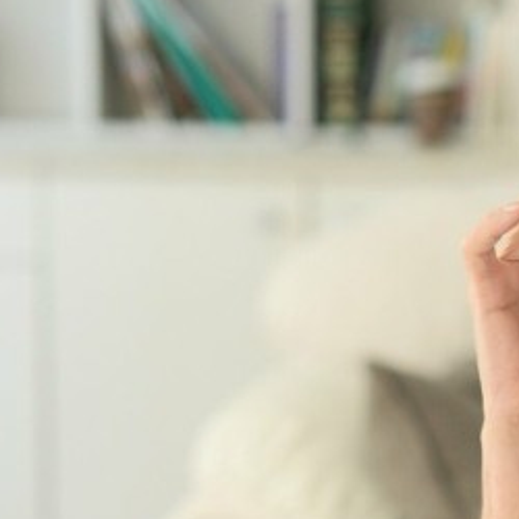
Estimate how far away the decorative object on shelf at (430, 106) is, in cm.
389.1
